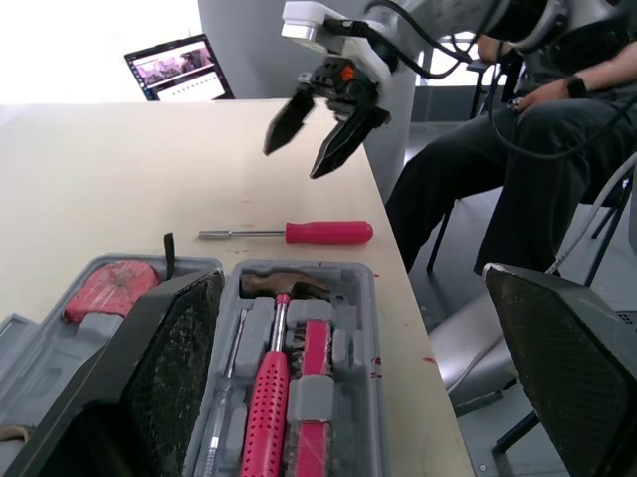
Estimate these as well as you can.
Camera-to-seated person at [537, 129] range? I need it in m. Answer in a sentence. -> In this image, the depth of the seated person at [537, 129] is roughly 0.825 metres.
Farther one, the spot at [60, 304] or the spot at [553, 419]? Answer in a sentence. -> From the camera's viewpoint, the farther of the spot at [60, 304] and the spot at [553, 419] is the spot at [60, 304].
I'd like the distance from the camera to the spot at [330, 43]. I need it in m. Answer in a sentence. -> From the lens, the spot at [330, 43] is about 0.316 metres away.
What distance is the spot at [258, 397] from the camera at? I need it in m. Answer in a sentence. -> The camera's distance to the spot at [258, 397] comes out to 0.237 metres.
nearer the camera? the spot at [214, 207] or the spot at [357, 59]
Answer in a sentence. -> Out of the spot at [214, 207] and the spot at [357, 59], closest to the camera is the spot at [357, 59].
